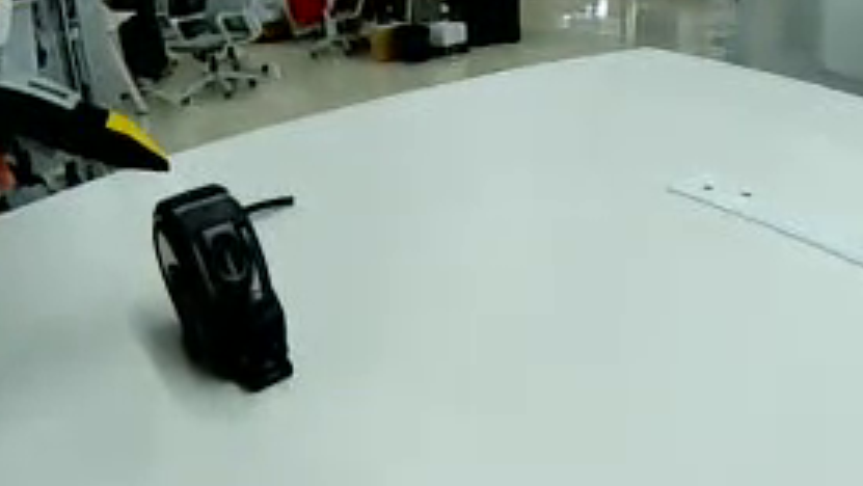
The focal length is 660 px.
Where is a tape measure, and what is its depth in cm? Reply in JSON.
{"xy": [225, 281], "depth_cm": 31.6}
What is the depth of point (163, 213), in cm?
32.8
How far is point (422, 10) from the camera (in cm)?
493.7
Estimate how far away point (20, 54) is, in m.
1.152
